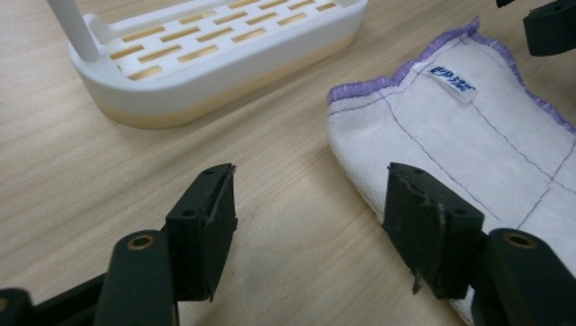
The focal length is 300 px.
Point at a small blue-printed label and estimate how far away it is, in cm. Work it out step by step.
Location: (458, 86)
Opposite edges: (433, 68), (473, 97)
Span in the image = √((473 − 433)² + (97 − 68)²) = 49 px
Actual span ≈ 2.4 cm
Depth = focal length × actual span ÷ span in the image = 300 × 2.4 ÷ 49 = 14.7 cm
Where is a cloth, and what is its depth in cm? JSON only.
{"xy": [450, 118], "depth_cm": 14.6}
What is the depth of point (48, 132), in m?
0.129
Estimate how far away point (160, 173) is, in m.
0.126
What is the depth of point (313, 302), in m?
0.107
